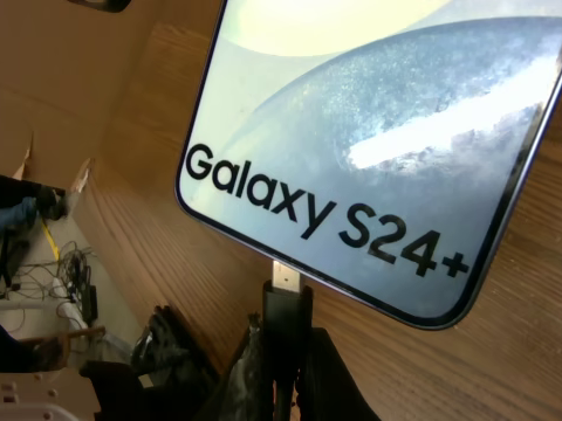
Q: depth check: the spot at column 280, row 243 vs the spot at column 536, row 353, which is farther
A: spot at column 536, row 353
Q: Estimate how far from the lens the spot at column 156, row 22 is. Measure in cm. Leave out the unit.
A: 73.7
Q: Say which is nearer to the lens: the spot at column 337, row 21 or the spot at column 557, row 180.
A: spot at column 337, row 21
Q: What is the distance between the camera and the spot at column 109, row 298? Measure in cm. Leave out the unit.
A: 221.5
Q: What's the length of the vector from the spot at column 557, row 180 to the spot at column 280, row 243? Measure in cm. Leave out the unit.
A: 27.7
